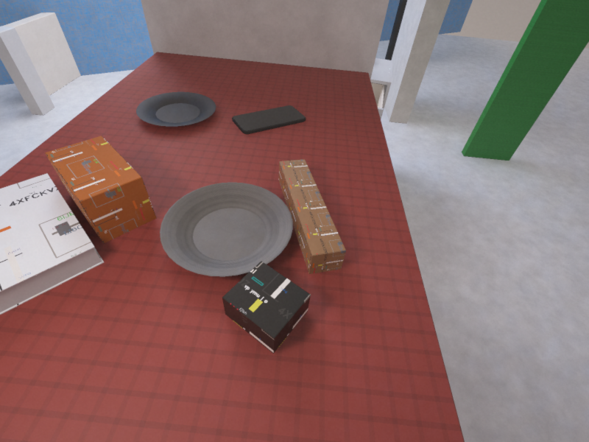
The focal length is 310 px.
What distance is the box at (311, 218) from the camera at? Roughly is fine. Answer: Roughly 0.41 meters from the viewpoint.
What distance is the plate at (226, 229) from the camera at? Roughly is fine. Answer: Roughly 0.44 meters from the viewpoint.
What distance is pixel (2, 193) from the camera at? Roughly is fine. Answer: Roughly 0.42 meters from the viewpoint.
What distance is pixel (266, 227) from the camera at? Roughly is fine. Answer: Roughly 0.44 meters from the viewpoint.
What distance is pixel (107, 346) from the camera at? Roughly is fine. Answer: Roughly 0.32 meters from the viewpoint.
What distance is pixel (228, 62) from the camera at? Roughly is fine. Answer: Roughly 0.91 meters from the viewpoint.
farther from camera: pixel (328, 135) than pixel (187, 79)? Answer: No.
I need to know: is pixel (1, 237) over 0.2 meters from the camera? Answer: Yes.
